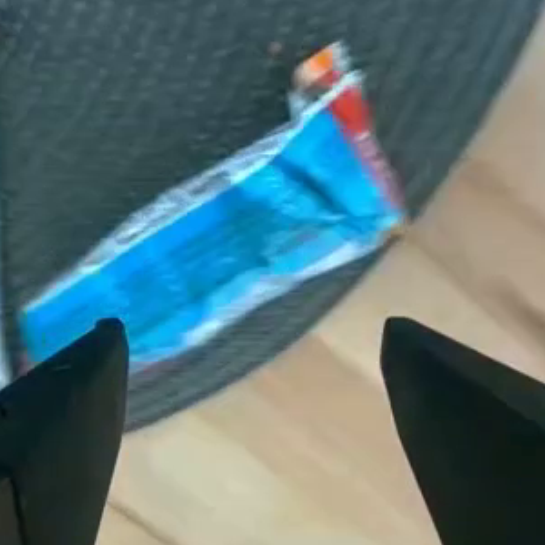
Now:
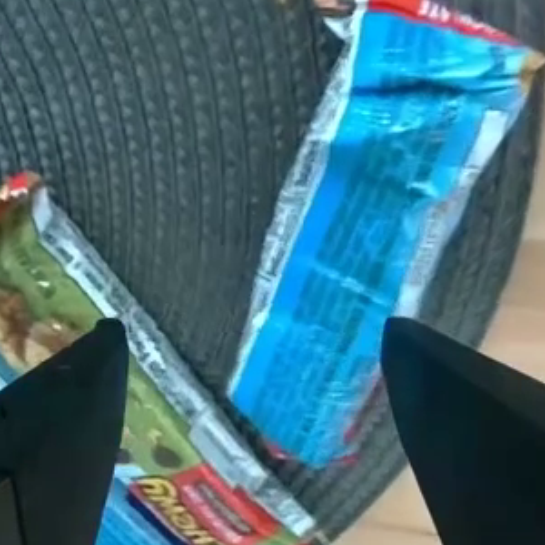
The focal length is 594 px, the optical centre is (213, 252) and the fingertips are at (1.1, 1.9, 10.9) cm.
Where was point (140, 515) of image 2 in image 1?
out of view
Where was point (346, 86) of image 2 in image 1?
[274, 150]
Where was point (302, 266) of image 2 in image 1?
[148, 253]
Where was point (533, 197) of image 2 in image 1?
[336, 309]
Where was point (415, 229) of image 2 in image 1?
[248, 283]
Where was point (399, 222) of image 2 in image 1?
[241, 272]
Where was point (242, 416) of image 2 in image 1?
[19, 328]
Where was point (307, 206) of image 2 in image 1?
[183, 213]
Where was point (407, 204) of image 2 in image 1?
[253, 264]
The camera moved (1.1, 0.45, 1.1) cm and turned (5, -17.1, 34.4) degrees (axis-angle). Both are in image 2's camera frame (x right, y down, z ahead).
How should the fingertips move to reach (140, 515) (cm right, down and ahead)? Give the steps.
In image 1: out of view, so can't triangulate
Depth: about 15.7 cm
Right of the camera = (x - centre x) * depth / focal length = (140 - 213) * 15.7 / 594 = -1.9 cm
Down from the camera = (y - centre y) * depth / focal length = (515 - 252) * 15.7 / 594 = 7.0 cm
Offset = (right, down, depth) - fingertips = (-1.9, 7.0, 15.7) - (1.1, 1.9, 10.9) = (-3.0, 5.1, 4.8) cm
Between the fingers? no
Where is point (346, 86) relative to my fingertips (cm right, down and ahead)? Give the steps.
In image 1: (274, 150)
Lens distortion: small
With the camera's turn undone = (274, 150) rotated by (-5, 17.1, -34.4) degrees = (392, 125)
Disparity in x = 392 - 346 = 46 px
Pixels from centre = 392 - 213 = 179 px
Depth = (focal length * move right - pixels from centre * move ahead) / disparity = (594 * 1.1 - 179 * 1.1) / 46 = (653.4 - 196.9) / 46 = 456.5 / 46 = 9.9 cm
Right of the camera = (x - centre x) * depth / focal length = (346 - 213) * 9.9 / 594 = 2.2 cm
Down from the camera = (y - centre y) * depth / focal length = (86 - 252) * 9.9 / 594 = -2.8 cm
Offset = (right, down, depth) - fingertips = (2.2, -2.8, 9.9) - (1.1, 1.9, 10.9) = (1.1, -4.7, -1.0) cm
Between the fingers? no
